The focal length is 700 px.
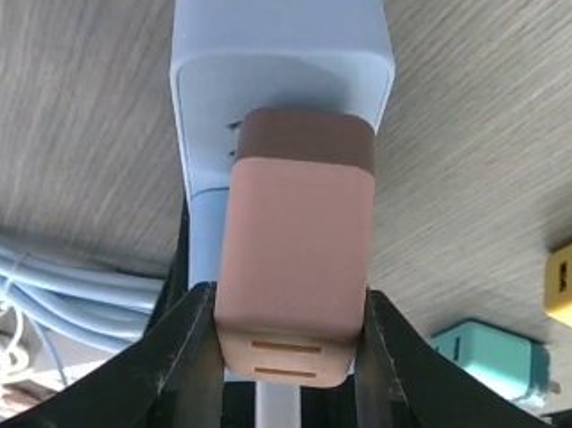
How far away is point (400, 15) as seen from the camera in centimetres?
17.4

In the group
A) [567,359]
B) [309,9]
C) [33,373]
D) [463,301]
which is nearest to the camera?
[309,9]

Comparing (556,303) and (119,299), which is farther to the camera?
(119,299)

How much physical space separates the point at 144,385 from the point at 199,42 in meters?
0.070

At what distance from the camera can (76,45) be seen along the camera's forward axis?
209mm

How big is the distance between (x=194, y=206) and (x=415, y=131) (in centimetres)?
7.7

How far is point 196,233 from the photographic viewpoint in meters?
0.170

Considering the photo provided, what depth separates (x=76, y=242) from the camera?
1.082ft

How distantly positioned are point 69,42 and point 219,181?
0.077m

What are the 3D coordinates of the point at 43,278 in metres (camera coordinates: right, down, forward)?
(-0.107, 0.028, 0.312)

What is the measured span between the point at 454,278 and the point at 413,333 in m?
0.188

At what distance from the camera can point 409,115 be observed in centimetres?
20.7

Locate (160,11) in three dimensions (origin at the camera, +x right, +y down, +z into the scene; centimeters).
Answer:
(-3.4, -5.5, 19.0)

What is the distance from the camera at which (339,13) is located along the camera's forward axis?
133 mm

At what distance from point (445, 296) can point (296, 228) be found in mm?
196

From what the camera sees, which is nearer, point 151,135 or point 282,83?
point 282,83

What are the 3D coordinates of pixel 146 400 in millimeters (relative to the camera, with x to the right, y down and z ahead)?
(-16, 21, 81)

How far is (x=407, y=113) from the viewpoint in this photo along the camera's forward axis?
8.12 inches

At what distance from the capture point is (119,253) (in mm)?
331

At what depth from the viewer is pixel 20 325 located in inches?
17.46

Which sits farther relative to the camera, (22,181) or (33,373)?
(33,373)

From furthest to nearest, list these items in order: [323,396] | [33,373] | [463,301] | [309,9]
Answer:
[33,373]
[463,301]
[323,396]
[309,9]

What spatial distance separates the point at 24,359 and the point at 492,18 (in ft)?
1.369
